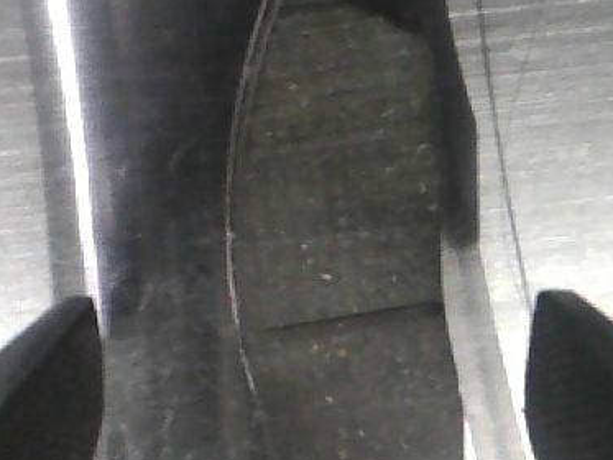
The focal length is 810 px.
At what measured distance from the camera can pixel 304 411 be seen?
0.476ft

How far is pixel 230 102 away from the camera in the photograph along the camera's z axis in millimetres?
134

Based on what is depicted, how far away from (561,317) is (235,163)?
0.056 metres

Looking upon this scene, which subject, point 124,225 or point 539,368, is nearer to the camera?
point 539,368

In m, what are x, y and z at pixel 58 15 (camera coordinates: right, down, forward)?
(-0.042, -0.036, 0.134)

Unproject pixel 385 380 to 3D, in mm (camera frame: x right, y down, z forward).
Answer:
(14, 26, 145)

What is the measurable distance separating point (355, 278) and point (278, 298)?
0.013m

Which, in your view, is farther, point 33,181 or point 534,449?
point 33,181

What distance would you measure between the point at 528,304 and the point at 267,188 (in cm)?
5.5

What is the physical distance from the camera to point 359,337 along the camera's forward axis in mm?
142

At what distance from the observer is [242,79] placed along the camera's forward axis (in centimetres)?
13.1

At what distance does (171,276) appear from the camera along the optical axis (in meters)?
0.143

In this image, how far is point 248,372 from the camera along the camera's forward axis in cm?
14.5

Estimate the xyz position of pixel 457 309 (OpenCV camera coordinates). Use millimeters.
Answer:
(27, 14, 147)

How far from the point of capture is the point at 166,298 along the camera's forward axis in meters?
0.143

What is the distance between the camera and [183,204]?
5.52 inches

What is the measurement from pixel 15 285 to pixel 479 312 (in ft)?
0.274

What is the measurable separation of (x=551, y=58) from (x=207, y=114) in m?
0.061

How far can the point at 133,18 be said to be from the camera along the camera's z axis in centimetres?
13.3

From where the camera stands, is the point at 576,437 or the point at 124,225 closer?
the point at 576,437

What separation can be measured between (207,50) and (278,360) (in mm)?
54
